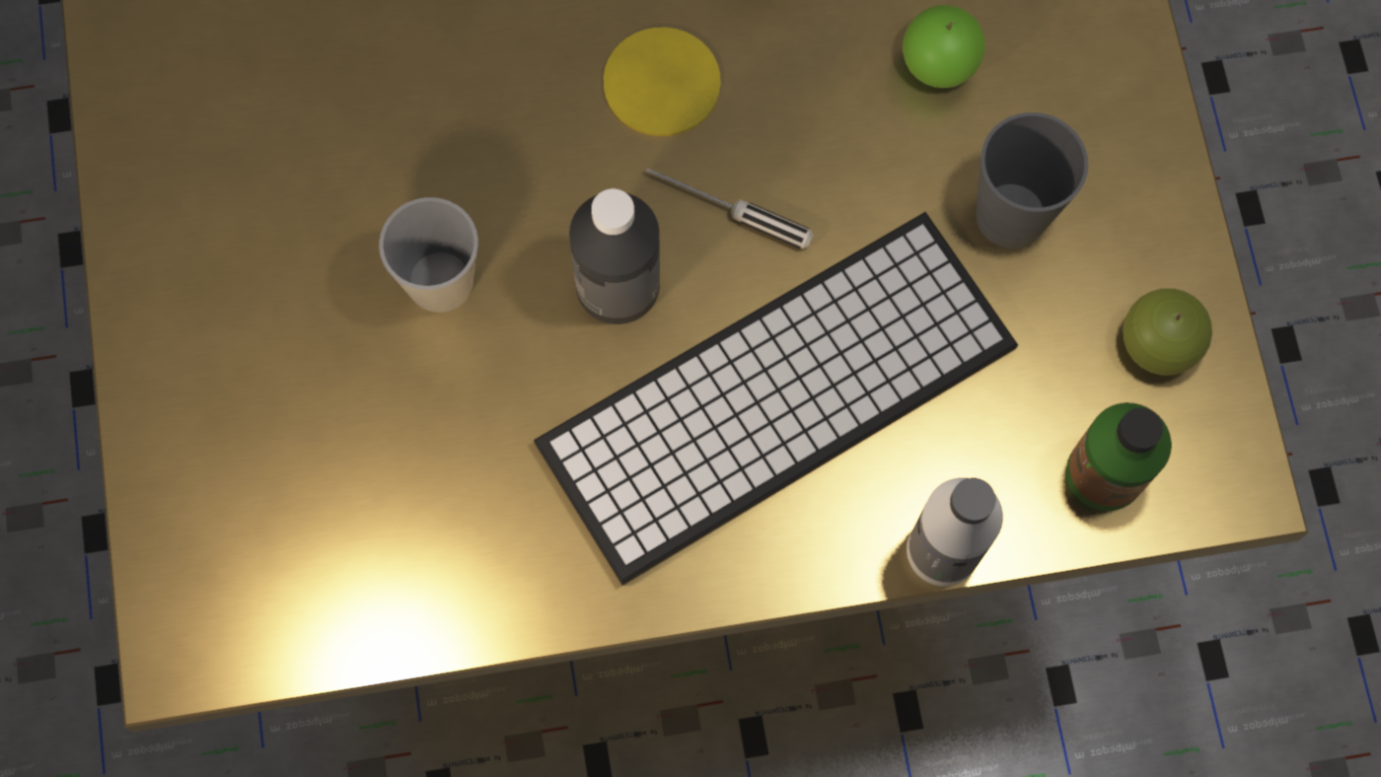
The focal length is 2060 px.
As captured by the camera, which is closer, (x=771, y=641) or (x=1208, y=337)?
(x=1208, y=337)

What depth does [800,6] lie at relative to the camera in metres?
1.69

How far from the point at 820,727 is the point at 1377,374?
2.473 ft

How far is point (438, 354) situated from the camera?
1593mm

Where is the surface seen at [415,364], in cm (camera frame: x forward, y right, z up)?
(159.1, -21.3, 1.9)

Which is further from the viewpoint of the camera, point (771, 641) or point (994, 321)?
point (771, 641)

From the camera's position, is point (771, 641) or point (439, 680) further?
point (771, 641)

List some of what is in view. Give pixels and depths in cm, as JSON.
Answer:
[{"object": "screwdriver", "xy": [758, 218], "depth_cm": 161.2}]

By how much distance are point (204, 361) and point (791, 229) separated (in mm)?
467

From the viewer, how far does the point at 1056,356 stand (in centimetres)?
159.9

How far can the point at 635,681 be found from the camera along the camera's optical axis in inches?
87.27

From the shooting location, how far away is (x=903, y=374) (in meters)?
1.58

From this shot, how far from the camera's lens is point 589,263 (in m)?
1.50

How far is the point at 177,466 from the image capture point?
5.133 feet

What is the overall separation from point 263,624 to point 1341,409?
1321mm

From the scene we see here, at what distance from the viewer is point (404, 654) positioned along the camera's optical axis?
152.5cm

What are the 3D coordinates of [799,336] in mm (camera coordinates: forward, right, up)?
(1586, 84, 40)

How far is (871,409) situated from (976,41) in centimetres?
30.7
